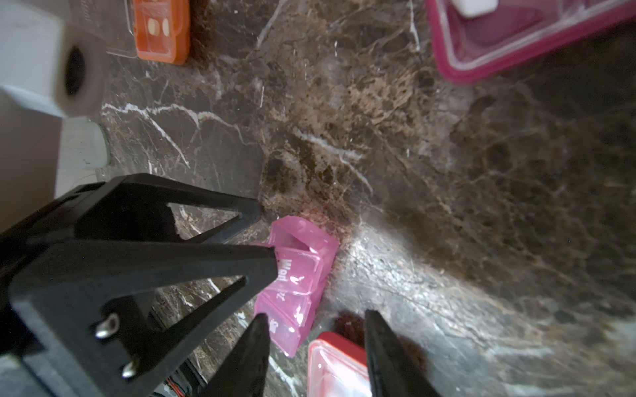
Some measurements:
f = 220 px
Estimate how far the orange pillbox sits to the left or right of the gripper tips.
Left: 12.9 cm

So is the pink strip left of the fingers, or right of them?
Left

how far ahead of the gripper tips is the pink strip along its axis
3.3 cm

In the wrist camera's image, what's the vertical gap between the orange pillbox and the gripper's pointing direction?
Up: 12.0 cm

